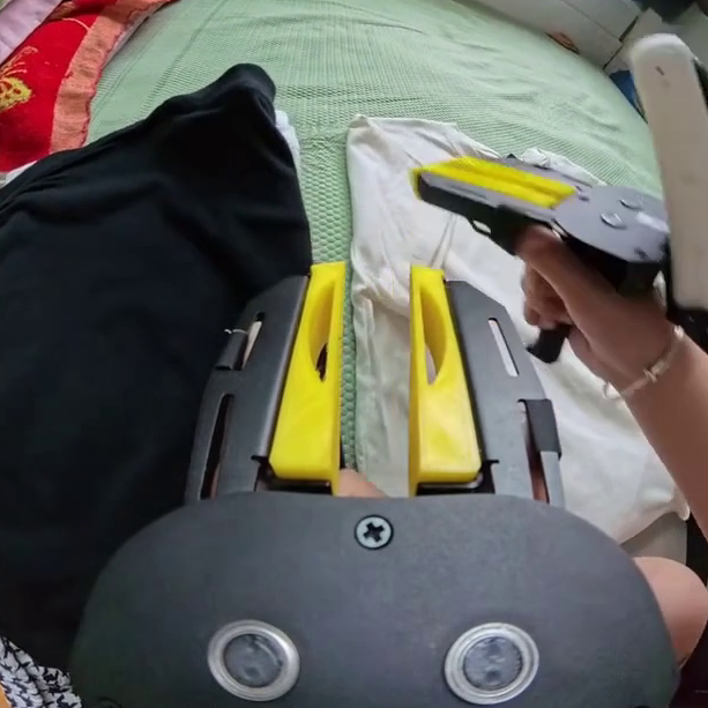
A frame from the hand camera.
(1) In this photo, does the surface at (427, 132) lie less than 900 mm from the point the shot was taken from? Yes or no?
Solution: Yes.
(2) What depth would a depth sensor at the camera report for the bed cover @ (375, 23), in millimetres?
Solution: About 513 mm.
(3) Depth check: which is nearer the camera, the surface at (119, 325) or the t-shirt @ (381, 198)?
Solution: The surface at (119, 325).
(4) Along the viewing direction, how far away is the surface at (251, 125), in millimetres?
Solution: About 196 mm.
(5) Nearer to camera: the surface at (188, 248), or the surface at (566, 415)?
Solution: The surface at (188, 248).
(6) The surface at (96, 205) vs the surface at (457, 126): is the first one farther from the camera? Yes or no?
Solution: No.
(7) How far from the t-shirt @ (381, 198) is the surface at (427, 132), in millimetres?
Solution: About 170 mm.
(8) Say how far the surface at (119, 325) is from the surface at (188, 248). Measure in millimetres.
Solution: About 74 mm.
